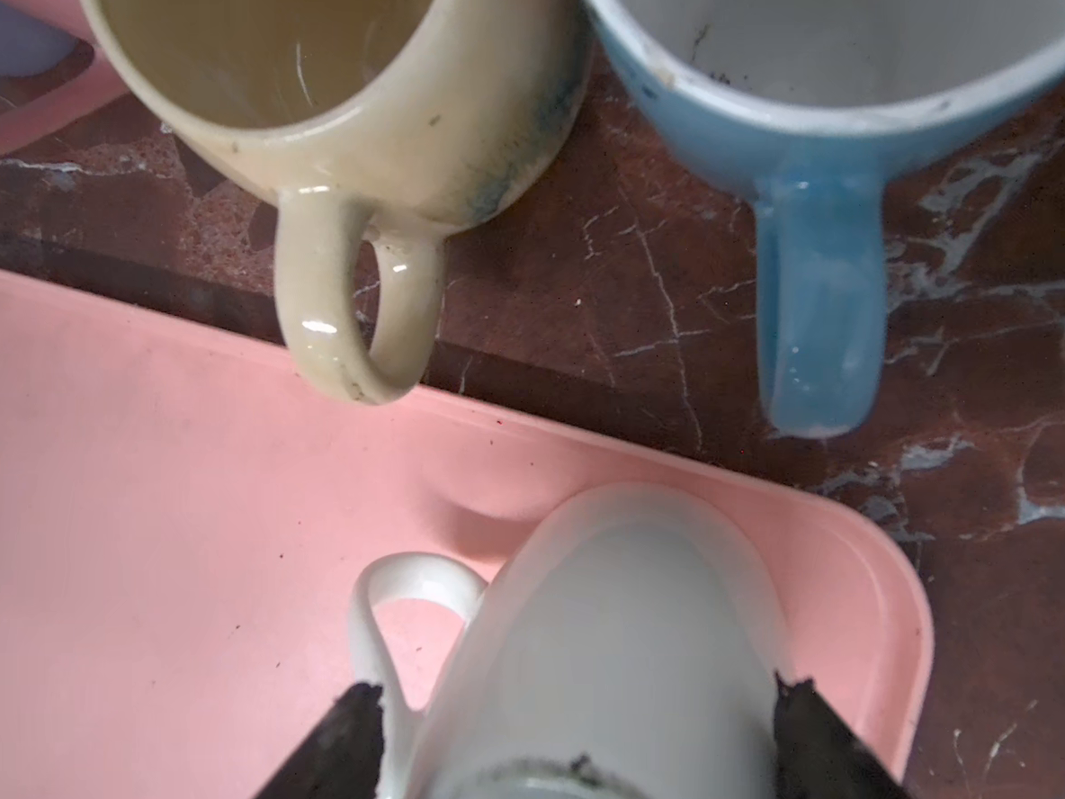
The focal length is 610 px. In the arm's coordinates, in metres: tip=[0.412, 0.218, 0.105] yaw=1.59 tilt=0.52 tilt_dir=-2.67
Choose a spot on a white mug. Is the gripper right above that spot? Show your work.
White mug: pixel (577, 775)
Going straight down, the gripper lands at: (563, 713)
Error right in the picture ≈ 0.006 m
Error up in the picture ≈ 0.001 m
Picture right, in the arm's axes = (cos(yaw), sin(yaw)) = (cos(1.59), sin(1.59)) = (-0.019, 1.000)
Picture up, in the arm's axes = (-sin(yaw), cos(yaw)) = (-1.000, -0.019)
Move = error right × picture right + error up × picture up = 0.006 × (-0.019, 1.000) + 0.001 × (-1.000, -0.019) = (-0.001, 0.006) m
Goal = tip + move = (0.412, 0.218) + (-0.001, 0.006) = (0.411, 0.224) m
Distance to move = √((-0.001)² + 0.006²) = 0.006 m
Lined up (within 0.02 m)? 0.006 < 0.02, so yes
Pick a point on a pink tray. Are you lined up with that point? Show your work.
Pink tray: pixel (74, 688)
Going straight down, the gripper lands at: (563, 713)
Error right in the picture ≈ -0.213 m
Error up in the picture ≈ -0.064 m, ignoring height (the point only appears above the landing spot because of the viewpoint)
Picture right, in the arm's axes = (cos(yaw), sin(yaw)) = (cos(1.59), sin(1.59)) = (-0.019, 1.000)
Picture up, in the arm's axes = (-sin(yaw), cos(yaw)) = (-1.000, -0.019)
Move = error right × picture right + error up × picture up = -0.213 × (-0.019, 1.000) + (-0.064) × (-1.000, -0.019) = (0.068, -0.212) m
Goal = tip + move = (0.412, 0.218) + (0.068, -0.212) = (0.480, 0.006) m
Distance to move = √(0.068² + (-0.212)²) = 0.223 m
Lined up (within 0.02 m)? 0.223 ≥ 0.02, so no
